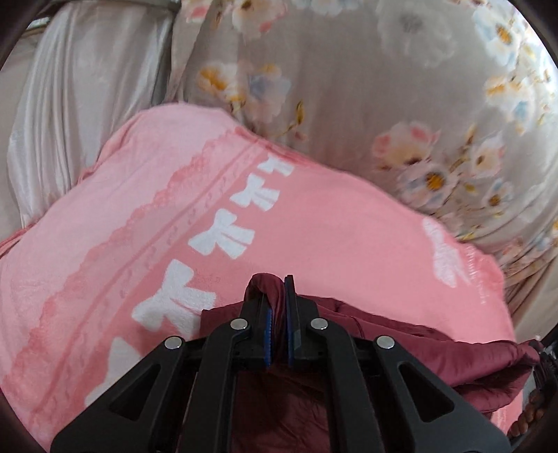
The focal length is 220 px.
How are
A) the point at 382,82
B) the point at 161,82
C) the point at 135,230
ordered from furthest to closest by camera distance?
the point at 161,82 → the point at 382,82 → the point at 135,230

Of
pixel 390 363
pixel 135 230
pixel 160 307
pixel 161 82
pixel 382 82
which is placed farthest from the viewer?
pixel 161 82

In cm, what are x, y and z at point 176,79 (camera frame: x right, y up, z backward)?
(-28.6, 41.0, -44.6)

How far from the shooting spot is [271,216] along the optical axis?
0.454 meters

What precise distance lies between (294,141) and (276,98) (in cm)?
14.5

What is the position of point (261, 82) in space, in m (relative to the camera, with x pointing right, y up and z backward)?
(-0.048, 0.392, -0.489)

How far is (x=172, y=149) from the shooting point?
43.3 centimetres

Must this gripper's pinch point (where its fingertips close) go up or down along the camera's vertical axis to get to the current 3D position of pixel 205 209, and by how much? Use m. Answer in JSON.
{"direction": "up", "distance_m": 0.067}

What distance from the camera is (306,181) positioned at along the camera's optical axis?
56.9 cm

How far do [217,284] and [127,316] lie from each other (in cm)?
14.3

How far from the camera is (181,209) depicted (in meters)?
0.387

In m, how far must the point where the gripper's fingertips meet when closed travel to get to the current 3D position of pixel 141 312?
0.218

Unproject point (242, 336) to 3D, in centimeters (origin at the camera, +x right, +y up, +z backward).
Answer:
(-1.3, -4.0, -7.0)

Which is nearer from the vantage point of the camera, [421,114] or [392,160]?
[421,114]

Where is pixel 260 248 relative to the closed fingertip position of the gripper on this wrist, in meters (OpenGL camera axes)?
(-0.032, -0.006, -0.249)

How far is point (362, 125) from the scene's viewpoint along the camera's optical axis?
1.626 feet

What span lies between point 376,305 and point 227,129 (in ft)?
1.895

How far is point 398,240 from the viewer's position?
0.510m

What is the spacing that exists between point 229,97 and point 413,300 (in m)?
0.719

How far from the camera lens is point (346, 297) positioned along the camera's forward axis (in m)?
0.357

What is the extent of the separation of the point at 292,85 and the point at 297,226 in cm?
37.1

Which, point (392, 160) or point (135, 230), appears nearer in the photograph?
point (135, 230)

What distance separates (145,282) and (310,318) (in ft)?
0.897

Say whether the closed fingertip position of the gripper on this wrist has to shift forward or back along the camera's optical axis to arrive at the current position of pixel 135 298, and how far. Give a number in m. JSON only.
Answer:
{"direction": "forward", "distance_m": 0.103}

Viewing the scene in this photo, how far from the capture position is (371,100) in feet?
1.432

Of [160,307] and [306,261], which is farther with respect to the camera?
[306,261]

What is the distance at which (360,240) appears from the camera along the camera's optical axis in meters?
0.473
